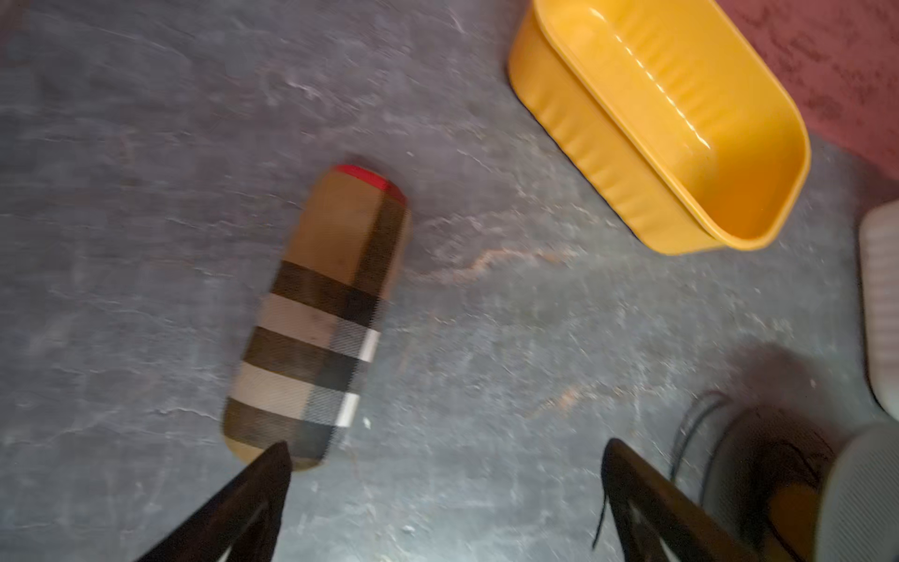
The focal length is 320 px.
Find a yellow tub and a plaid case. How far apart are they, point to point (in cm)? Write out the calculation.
Yellow tub: pixel (583, 131), depth ≈ 23.1 cm
Plaid case: pixel (321, 316), depth ≈ 16.3 cm
Gap across the image ≈ 20.3 cm
Depth gap = 23.1 − 16.3 = 6.8 cm
Total distance = √(gap across the image² + depth gap²) = √(20.3² + 6.8²) = 21.4 cm
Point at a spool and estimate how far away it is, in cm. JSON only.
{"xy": [778, 467], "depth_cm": 27.2}
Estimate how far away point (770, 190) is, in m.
0.259
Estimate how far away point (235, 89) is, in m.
0.208
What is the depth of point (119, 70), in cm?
19.2
